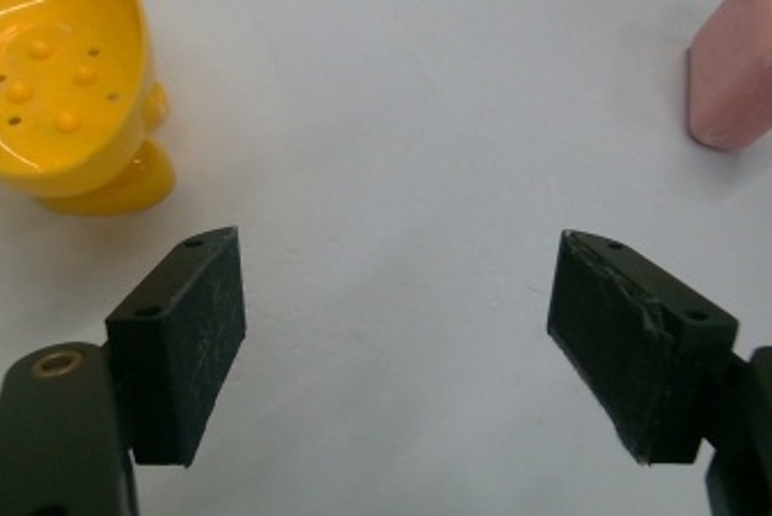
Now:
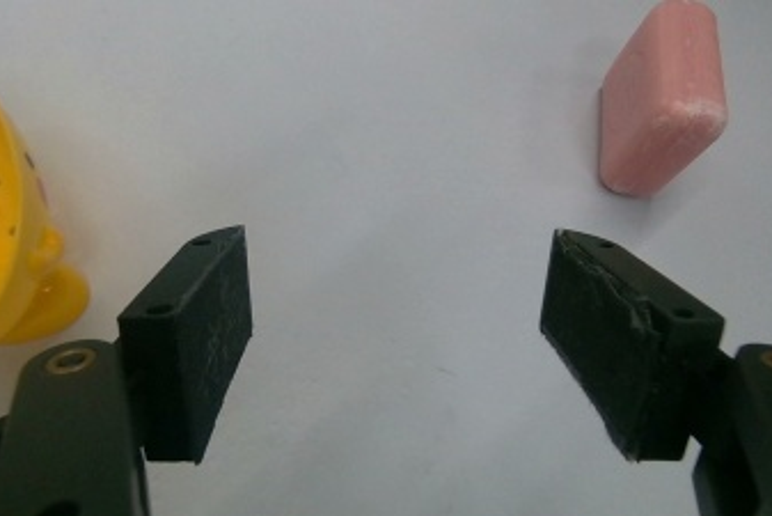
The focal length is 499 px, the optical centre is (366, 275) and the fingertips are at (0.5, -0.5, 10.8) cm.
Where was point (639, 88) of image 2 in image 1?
[746, 30]
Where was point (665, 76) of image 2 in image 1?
out of view
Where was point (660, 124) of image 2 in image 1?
out of view
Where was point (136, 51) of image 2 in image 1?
out of view
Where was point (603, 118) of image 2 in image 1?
[693, 71]
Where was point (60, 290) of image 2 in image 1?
[151, 165]
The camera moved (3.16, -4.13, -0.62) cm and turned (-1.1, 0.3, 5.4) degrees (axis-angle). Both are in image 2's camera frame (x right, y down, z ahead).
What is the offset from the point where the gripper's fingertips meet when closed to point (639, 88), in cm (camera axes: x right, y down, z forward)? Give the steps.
In image 1: (746, 30)
Lens distortion: small
Corrected for the turn = (746, 30) rotated by (1.1, -0.3, -5.4) degrees = (720, -16)
Shift in y = -16 − 88 = -104 px
Pixels from centre = -16 − 275 = -291 px
Depth = (focal length × move down − pixels from centre × move ahead) ÷ shift = (499 × (-4.13) − (-291) × (-0.62)) ÷ (-104) = (-2060.87 − 180.42) ÷ (-104) = -2241.29 ÷ (-104) = 21.6 cm
Right of the camera = (x − centre x) × depth ÷ focal length = (639 − 366) × 21.6 ÷ 499 = 11.8 cm
Down from the camera = (y − centre y) × depth ÷ focal length = (88 − 275) × 21.6 ÷ 499 = -8.1 cm
Offset = (right, down, depth) − fingertips = (11.8, -8.1, 21.6) − (0.5, -0.5, 10.8) = (11.3, -7.6, 10.8) cm
Between the fingers? no
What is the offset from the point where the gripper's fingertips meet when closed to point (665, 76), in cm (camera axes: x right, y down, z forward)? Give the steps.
In image 1: out of view, so can't triangulate
Estimated depth ≈ 20.4 cm
Right of the camera = (x − centre x) × depth ÷ focal length = (665 − 366) × 20.4 ÷ 499 = 12.2 cm
Down from the camera = (y − centre y) × depth ÷ focal length = (76 − 275) × 20.4 ÷ 499 = -8.1 cm
Offset = (right, down, depth) − fingertips = (12.2, -8.1, 20.4) − (0.5, -0.5, 10.8) = (11.7, -7.6, 9.6) cm
Between the fingers? no
